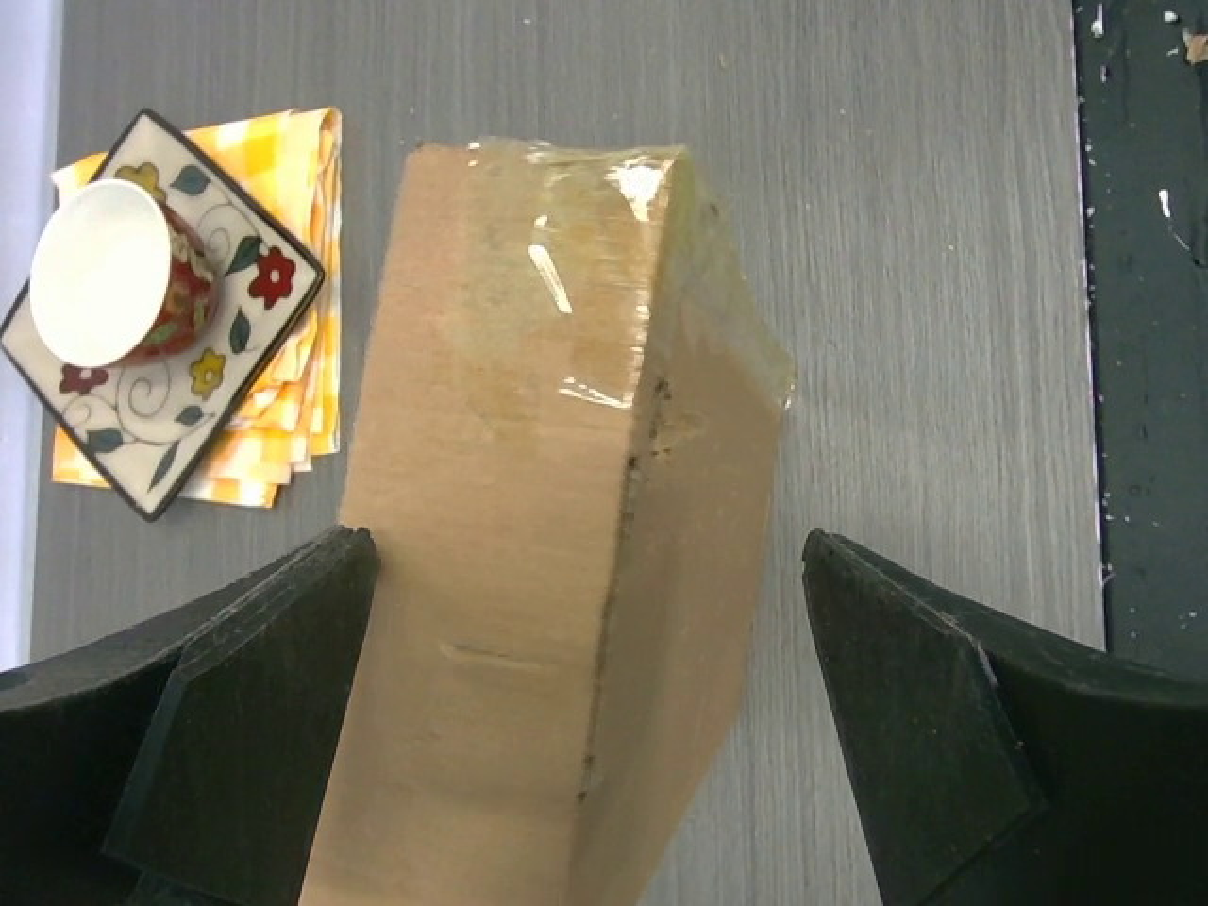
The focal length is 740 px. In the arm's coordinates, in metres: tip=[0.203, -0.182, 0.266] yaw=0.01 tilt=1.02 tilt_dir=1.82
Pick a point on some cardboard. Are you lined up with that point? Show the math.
Cardboard: pixel (580, 378)
Spot straight below the gripper: (589, 547)
Offset right in the image ≈ 0.002 m
Offset up in the image ≈ 0.032 m
Image right, in the arm's axes = (cos(yaw), sin(yaw)) = (cos(0.01), sin(0.01)) = (1.000, 0.010)
Image up, in the arm's axes = (-sin(yaw), cos(yaw)) = (-0.010, 1.000)
Move = offset right × image right + offset up × image up = 0.002 × (1.000, 0.010) + 0.032 × (-0.010, 1.000) = (0.002, 0.032) m
New position = tip + move = (0.203, -0.182) + (0.002, 0.032) = (0.205, -0.150) m
Distance to move = √(0.002² + 0.032²) = 0.032 m
Lined up (within 0.02 m)? 0.032 ≥ 0.02, so no
